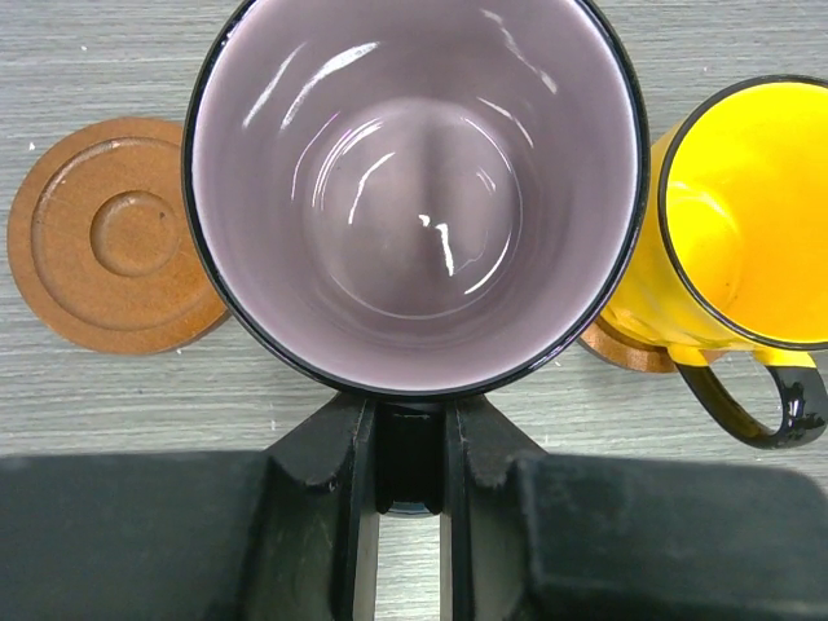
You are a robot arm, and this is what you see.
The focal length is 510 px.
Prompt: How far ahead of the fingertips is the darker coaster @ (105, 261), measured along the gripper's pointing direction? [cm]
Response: 8.2 centimeters

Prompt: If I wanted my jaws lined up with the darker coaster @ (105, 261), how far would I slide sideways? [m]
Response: left 0.140 meters

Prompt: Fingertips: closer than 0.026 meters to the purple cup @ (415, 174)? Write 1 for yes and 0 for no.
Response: 0

